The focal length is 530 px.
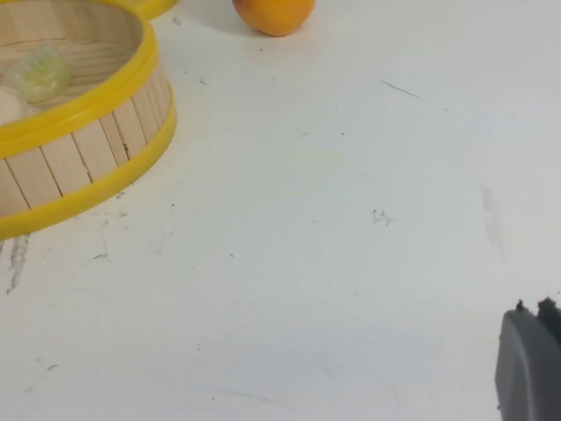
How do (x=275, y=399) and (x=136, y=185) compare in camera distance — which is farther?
(x=136, y=185)

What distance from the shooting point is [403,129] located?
1.252ft

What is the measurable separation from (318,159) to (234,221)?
7.8 cm

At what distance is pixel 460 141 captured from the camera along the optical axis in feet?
1.197

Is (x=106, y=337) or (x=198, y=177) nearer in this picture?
(x=106, y=337)

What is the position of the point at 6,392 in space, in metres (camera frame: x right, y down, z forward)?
(-0.125, 0.083, 0.254)

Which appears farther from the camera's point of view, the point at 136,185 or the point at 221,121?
the point at 221,121

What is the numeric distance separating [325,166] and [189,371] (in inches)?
6.53

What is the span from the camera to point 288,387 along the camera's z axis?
240 mm

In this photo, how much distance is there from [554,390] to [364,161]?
0.940 feet

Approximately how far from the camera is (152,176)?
365 millimetres

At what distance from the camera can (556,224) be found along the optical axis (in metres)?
0.298

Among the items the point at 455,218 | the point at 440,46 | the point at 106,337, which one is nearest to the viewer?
the point at 106,337

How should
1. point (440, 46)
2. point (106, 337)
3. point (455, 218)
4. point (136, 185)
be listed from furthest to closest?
1. point (440, 46)
2. point (136, 185)
3. point (455, 218)
4. point (106, 337)

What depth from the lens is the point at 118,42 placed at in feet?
1.451

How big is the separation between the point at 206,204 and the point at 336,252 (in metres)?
0.092

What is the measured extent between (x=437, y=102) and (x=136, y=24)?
9.13 inches

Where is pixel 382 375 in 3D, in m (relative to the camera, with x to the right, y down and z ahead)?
(0.047, 0.076, 0.239)

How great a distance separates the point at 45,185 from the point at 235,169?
114mm

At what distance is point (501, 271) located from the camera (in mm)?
277

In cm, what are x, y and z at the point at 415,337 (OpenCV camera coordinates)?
(6.5, 6.1, 25.2)

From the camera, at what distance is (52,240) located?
1.073 feet

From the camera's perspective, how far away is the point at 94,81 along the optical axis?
408 mm
